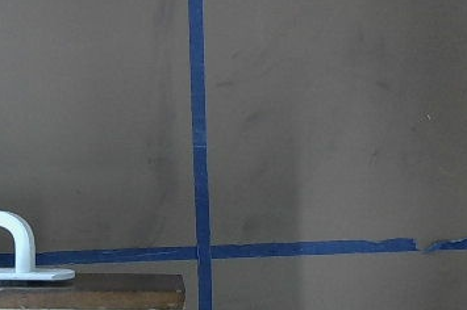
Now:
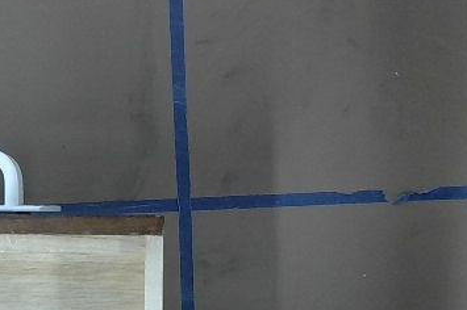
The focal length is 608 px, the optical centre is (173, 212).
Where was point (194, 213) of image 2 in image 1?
[213, 261]
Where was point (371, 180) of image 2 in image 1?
[401, 228]
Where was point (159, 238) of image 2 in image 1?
out of view
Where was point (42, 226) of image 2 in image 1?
[54, 301]
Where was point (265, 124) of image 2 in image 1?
[289, 169]
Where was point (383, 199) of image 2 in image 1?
[414, 247]
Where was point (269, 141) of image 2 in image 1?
[293, 186]
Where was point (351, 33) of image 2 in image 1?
[381, 74]
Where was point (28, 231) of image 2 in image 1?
[39, 306]
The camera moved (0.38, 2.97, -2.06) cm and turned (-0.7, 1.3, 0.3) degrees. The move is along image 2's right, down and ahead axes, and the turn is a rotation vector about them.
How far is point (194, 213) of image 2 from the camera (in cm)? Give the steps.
Same point in image 1: (213, 261)
Lens distortion: small
With the camera's turn undone = (213, 261) rotated by (0.7, -1.3, -0.3) degrees = (199, 253)
Disparity in y = 253 - 213 = 40 px
Pixels from centre = 253 - 212 = 41 px
Depth = (focal length * move down - pixels from centre * move ahead) / disparity = (608 * 2.97 - 41 * (-2.06)) / 40 = (1805.76 - (-84.46)) / 40 = 1890.22 / 40 = 47.3 cm
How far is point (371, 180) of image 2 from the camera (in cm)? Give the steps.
Same point in image 1: (401, 228)
Lens distortion: small
With the camera's turn undone = (401, 228) rotated by (0.7, -1.3, -0.3) degrees = (385, 219)
Disparity in y = 219 - 180 = 39 px
Pixels from centre = 219 - 212 = 7 px
Depth = (focal length * move down - pixels from centre * move ahead) / disparity = (608 * 2.97 - 7 * (-2.06)) / 39 = (1805.76 - (-14.42)) / 39 = 1820.18 / 39 = 46.7 cm
